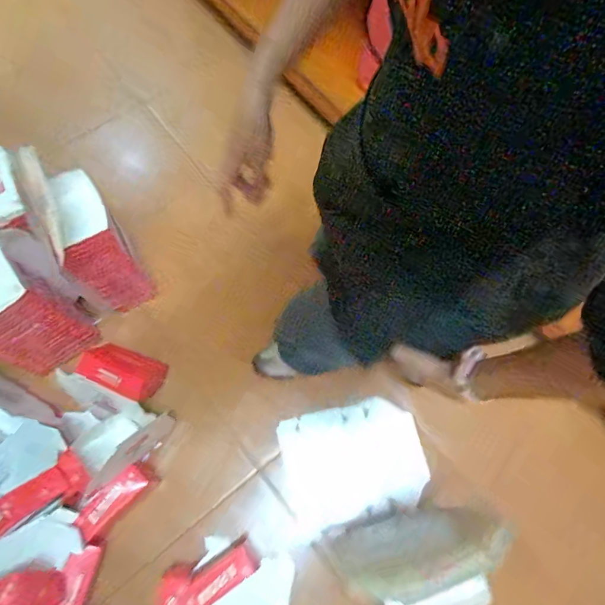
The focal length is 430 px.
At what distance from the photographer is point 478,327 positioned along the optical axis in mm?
463

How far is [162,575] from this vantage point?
102.1 cm

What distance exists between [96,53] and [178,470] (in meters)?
0.993

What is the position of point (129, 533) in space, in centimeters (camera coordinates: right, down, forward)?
(-41.2, 55.0, 103.6)

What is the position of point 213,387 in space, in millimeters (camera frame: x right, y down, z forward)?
(-240, 230, 1175)

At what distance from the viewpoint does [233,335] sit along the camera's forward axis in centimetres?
120.2

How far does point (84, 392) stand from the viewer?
109.5 centimetres

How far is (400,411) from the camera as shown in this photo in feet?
3.861

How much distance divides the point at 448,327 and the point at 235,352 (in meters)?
0.800

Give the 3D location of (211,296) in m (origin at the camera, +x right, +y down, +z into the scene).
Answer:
(-0.247, -0.015, 1.178)

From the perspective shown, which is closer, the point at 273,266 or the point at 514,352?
the point at 514,352

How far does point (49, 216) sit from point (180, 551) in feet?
2.693

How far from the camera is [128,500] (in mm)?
1008

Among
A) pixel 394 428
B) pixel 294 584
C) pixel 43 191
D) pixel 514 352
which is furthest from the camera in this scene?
pixel 394 428

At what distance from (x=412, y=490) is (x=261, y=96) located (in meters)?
1.101

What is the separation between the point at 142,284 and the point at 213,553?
0.684 metres

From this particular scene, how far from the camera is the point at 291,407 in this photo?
1193 mm

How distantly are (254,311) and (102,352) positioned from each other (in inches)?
16.13

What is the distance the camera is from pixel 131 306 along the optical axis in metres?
1.084

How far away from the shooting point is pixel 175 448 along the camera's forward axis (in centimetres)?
112.7

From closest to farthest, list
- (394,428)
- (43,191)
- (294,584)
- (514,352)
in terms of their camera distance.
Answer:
(514,352) < (43,191) < (294,584) < (394,428)

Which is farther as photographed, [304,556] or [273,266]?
[273,266]

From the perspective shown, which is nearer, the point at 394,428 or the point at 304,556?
the point at 304,556
